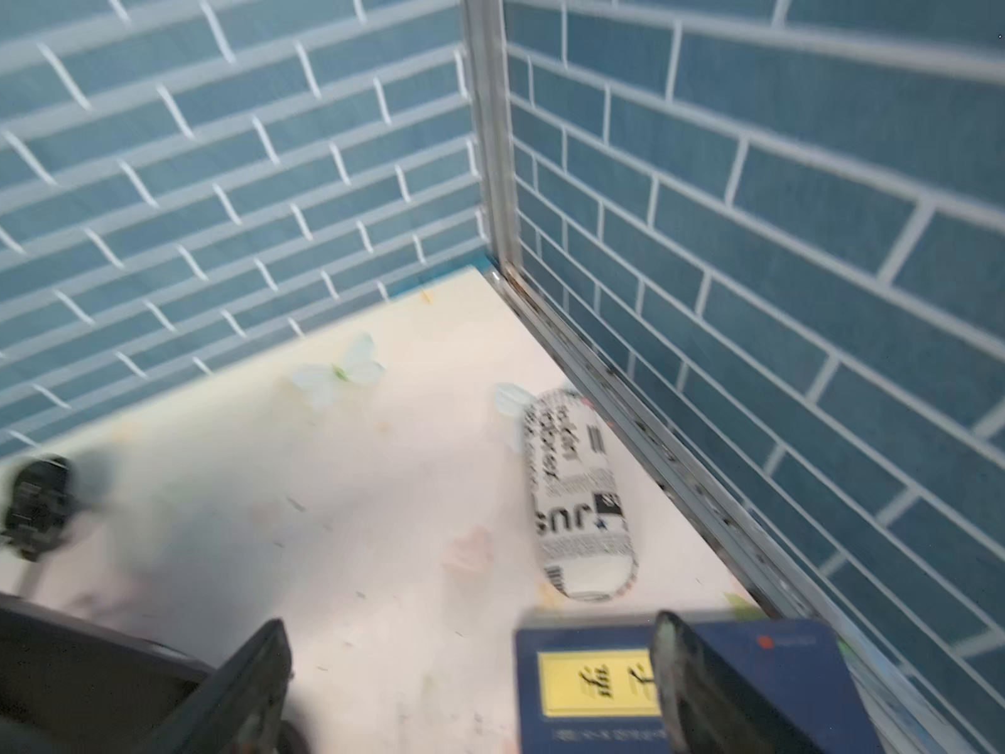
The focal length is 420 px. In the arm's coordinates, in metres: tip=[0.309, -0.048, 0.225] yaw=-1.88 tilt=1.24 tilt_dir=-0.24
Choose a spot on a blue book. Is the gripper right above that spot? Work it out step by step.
Blue book: pixel (581, 686)
Spot straight below the gripper: below the picture
Gap right in the picture ≈ 0.035 m
Gap up in the picture ≈ 0.030 m
Picture right, in the arm's axes = (cos(yaw), sin(yaw)) = (cos(-1.88), sin(-1.88)) = (-0.304, -0.953)
Picture up, in the arm's axes = (-sin(yaw), cos(yaw)) = (0.953, -0.304)
Move = gap right × picture right + gap up × picture up = 0.035 × (-0.304, -0.953) + 0.030 × (0.953, -0.304) = (0.018, -0.042) m
Goal = tip + move = (0.309, -0.048) + (0.018, -0.042) = (0.327, -0.090) m
Length of the move = √(0.018² + (-0.042)²) = 0.046 m
Lined up (within 0.02 m)? 0.046 ≥ 0.02, so no
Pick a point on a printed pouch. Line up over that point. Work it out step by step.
Printed pouch: pixel (574, 502)
Spot straight below the gripper: below the picture
Gap right in the picture ≈ 0.048 m
Gap up in the picture ≈ 0.132 m
Picture right, in the arm's axes = (cos(yaw), sin(yaw)) = (cos(-1.88), sin(-1.88)) = (-0.304, -0.953)
Picture up, in the arm's axes = (-sin(yaw), cos(yaw)) = (0.953, -0.304)
Move = gap right × picture right + gap up × picture up = 0.048 × (-0.304, -0.953) + 0.132 × (0.953, -0.304) = (0.111, -0.086) m
Goal = tip + move = (0.309, -0.048) + (0.111, -0.086) = (0.420, -0.134) m
Length of the move = √(0.111² + (-0.086)²) = 0.140 m
Already lined up (within 0.02 m)? 0.140 ≥ 0.02, so no
